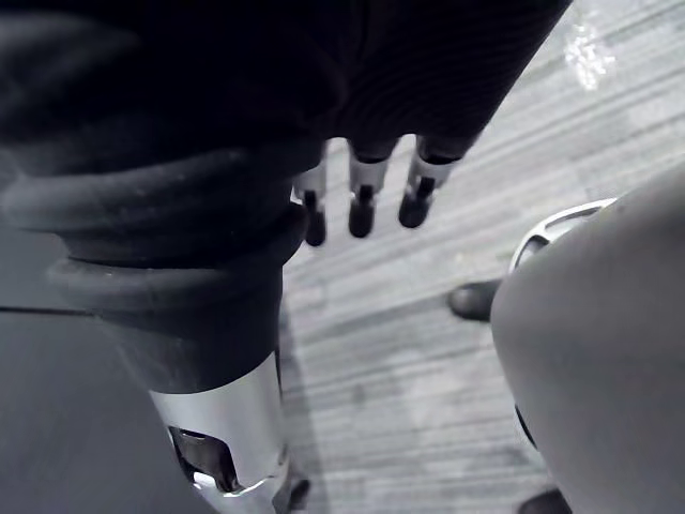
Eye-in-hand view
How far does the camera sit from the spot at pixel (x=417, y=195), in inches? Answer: 6.4
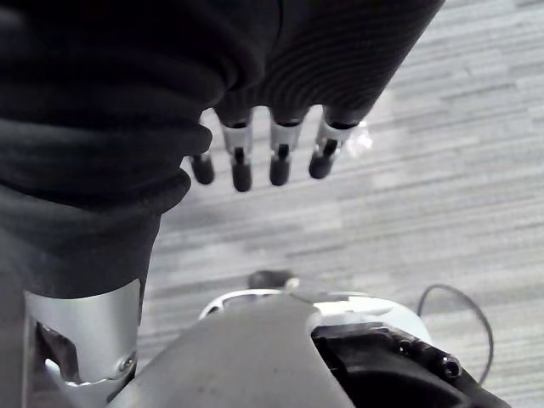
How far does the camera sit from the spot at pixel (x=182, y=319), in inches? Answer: 23.8
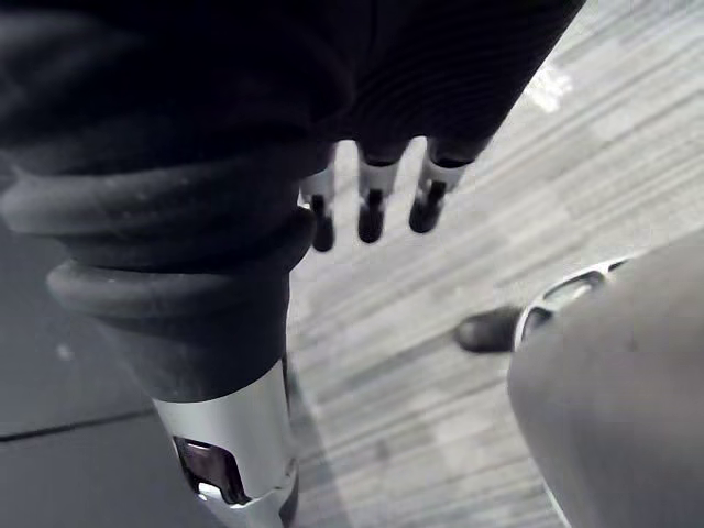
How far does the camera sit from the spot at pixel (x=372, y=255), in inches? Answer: 25.1
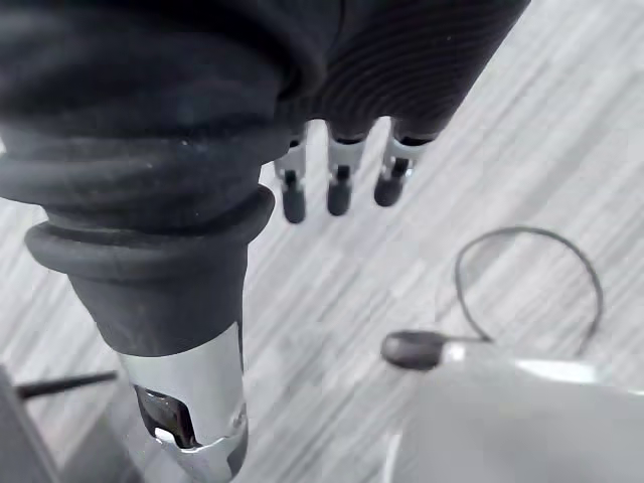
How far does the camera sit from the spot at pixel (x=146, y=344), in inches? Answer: 2.4
